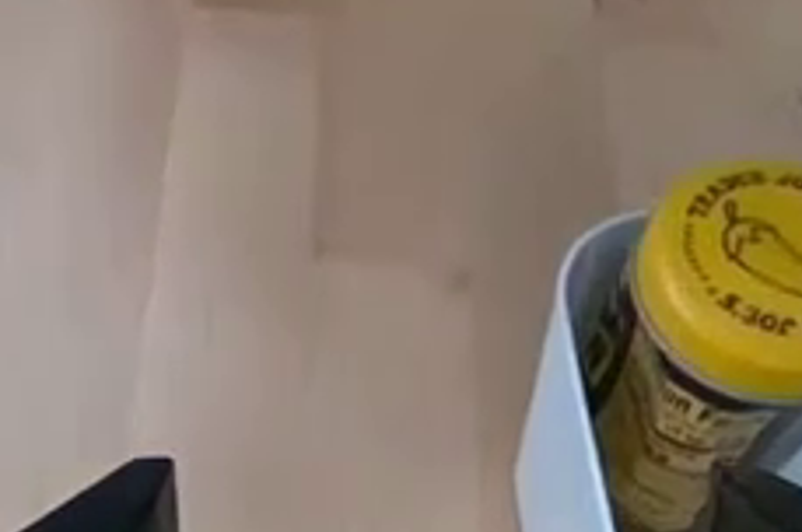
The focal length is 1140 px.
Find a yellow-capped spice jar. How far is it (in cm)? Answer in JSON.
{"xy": [747, 327], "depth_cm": 20.1}
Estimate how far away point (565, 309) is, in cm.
24.2
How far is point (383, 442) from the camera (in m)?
0.309
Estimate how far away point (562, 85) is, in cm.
38.0
